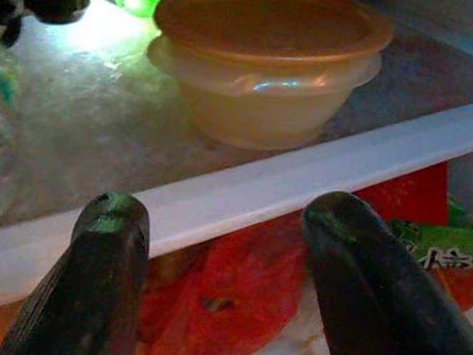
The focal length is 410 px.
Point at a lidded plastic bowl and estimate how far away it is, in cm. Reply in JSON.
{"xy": [262, 61], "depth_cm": 19.6}
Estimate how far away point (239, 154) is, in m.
0.23
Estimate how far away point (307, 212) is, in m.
0.10
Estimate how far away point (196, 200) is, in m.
0.20
